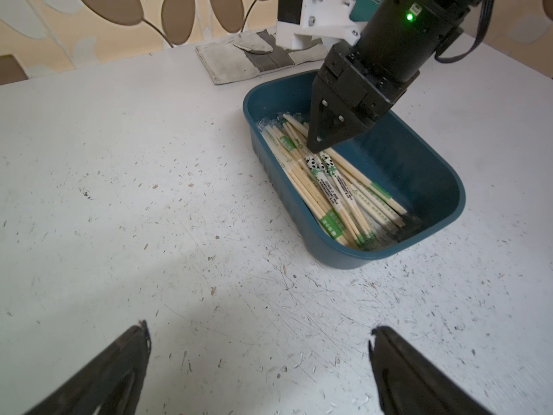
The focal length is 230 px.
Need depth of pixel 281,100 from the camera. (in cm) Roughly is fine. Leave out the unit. 33
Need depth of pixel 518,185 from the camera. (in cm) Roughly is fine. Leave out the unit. 33
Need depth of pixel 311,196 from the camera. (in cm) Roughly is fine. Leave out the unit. 28
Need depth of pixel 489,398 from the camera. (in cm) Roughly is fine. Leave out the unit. 21
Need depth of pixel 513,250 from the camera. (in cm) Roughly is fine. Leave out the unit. 28
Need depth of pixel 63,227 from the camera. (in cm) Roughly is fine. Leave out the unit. 25
